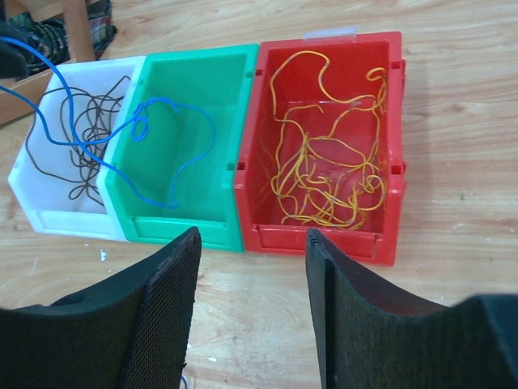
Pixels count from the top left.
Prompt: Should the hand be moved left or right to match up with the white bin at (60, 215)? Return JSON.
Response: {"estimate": "left"}

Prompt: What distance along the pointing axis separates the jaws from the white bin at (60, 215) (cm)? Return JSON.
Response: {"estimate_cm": 12.7}

